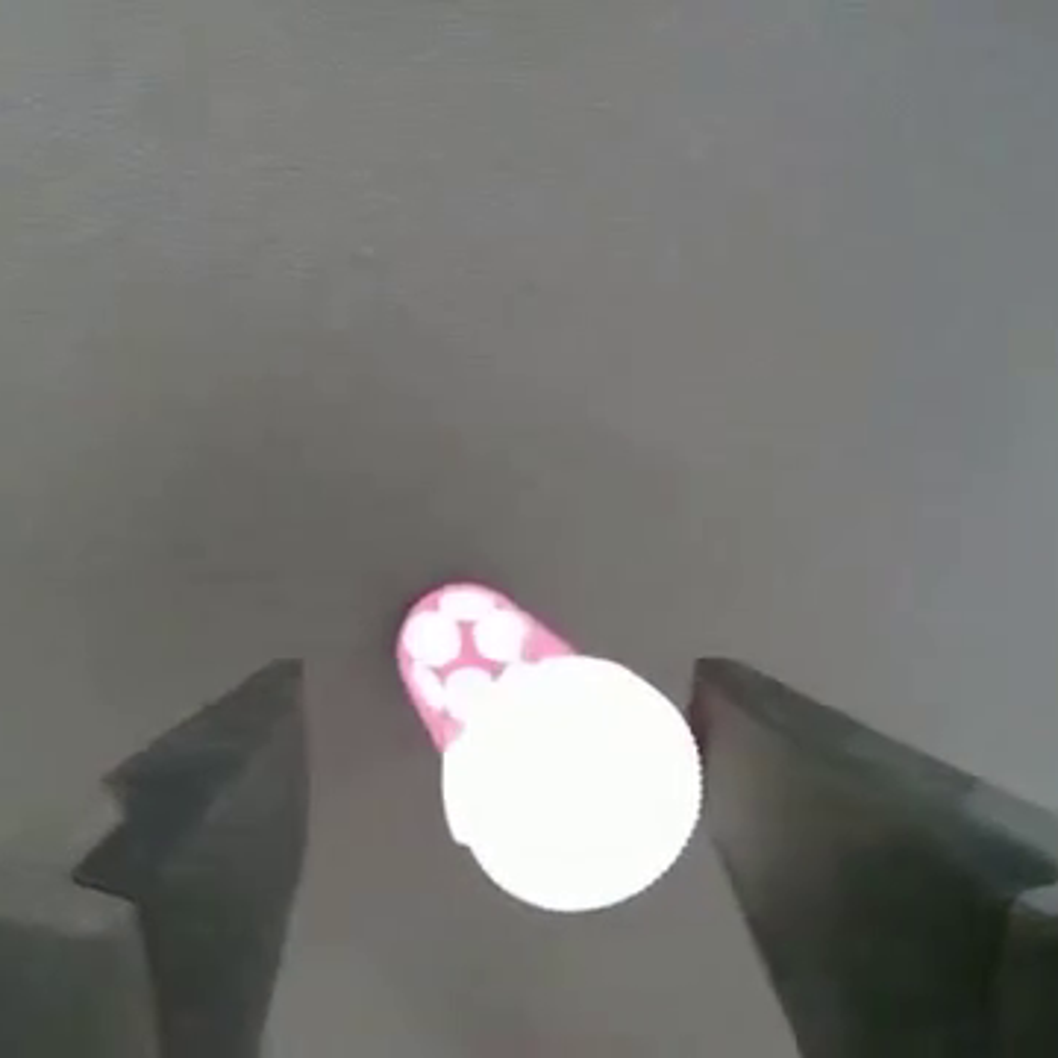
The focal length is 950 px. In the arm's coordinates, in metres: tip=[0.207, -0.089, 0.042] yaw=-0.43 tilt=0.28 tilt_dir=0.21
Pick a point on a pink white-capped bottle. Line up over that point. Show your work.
Pink white-capped bottle: at (530, 747)
Spot straight below the gripper: (492, 703)
Gap right in the image ≈ 0.000 m
Gap up in the image ≈ -0.001 m
Image right, in the arm's axes = (cos(yaw), sin(yaw)) = (cos(-0.43), sin(-0.43)) = (0.909, -0.417)
Image up, in the arm's axes = (-sin(yaw), cos(yaw)) = (0.417, 0.909)
Move = gap right × image right + gap up × image up = 0.000 × (0.909, -0.417) + (-0.001) × (0.417, 0.909) = (0.000, -0.001) m
Target = tip + move = (0.207, -0.089) + (0.000, -0.001) = (0.207, -0.090) m
Distance to move = √(0.000² + (-0.001)²) = 0.001 m
Lined up before the move (within 0.02 m)? 0.001 < 0.02, so yes
